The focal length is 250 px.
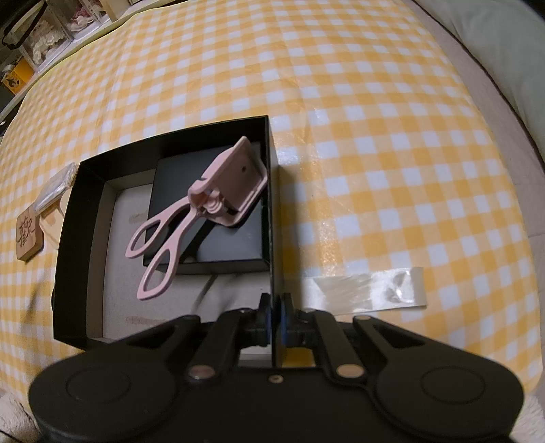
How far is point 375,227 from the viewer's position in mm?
208

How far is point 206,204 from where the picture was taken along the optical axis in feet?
0.479

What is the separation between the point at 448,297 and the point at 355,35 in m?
0.353

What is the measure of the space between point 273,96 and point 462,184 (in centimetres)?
22.4

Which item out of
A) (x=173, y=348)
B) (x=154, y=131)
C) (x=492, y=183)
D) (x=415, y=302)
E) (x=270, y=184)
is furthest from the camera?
(x=154, y=131)

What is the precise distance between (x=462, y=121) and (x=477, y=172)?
70 mm

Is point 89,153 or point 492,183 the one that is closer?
point 492,183

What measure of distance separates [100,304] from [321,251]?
0.736 feet

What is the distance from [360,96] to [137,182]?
10.05 inches

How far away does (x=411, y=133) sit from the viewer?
0.738 feet

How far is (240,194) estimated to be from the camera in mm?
159

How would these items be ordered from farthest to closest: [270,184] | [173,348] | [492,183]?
[492,183] → [270,184] → [173,348]

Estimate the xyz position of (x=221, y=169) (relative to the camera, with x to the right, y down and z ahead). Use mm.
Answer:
(-33, -39, 141)

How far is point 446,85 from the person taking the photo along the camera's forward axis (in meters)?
0.238

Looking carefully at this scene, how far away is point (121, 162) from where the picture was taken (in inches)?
7.34

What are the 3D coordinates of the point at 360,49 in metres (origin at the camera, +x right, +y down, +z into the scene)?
(0.110, -0.251, 0.258)

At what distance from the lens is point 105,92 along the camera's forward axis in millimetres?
290

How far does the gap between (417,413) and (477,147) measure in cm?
30.2

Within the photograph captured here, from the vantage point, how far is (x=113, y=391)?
0.133 ft

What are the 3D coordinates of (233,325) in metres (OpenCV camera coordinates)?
(-0.015, 0.029, 0.079)

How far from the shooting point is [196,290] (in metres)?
0.208

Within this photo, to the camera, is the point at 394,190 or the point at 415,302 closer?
the point at 415,302

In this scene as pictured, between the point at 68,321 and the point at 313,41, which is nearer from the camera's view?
the point at 68,321
